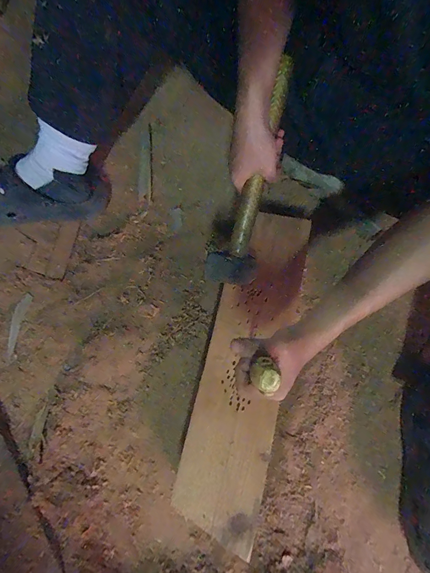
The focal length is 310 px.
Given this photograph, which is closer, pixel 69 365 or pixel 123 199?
pixel 69 365

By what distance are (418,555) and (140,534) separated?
42.1cm

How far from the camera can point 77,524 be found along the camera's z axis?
504 millimetres

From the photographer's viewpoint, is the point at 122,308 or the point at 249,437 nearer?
the point at 249,437

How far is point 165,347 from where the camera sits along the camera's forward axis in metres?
0.549

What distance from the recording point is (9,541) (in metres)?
0.495

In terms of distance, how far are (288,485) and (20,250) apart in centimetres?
62.2

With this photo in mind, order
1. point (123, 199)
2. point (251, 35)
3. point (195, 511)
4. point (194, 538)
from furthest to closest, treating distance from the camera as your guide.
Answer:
point (123, 199) > point (194, 538) > point (195, 511) > point (251, 35)

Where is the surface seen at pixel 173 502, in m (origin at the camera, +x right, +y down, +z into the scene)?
(-0.060, 0.308, 0.449)

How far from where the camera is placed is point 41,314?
0.573 meters

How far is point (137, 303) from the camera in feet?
1.872

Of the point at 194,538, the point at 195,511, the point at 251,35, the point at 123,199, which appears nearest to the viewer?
the point at 251,35

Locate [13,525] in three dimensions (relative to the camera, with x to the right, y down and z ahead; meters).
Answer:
(-0.320, 0.379, 0.498)

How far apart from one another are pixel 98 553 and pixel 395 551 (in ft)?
1.524

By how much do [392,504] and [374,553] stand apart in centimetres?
7.5

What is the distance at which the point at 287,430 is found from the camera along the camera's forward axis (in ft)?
1.686

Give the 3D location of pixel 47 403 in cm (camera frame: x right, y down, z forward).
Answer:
(-28.6, 20.0, 53.7)

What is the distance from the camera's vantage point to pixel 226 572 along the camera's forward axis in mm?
491

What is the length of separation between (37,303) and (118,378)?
0.209 metres

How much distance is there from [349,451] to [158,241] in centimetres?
49.9

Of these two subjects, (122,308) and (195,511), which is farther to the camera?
(122,308)

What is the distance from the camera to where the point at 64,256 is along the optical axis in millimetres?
605

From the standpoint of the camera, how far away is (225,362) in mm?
485
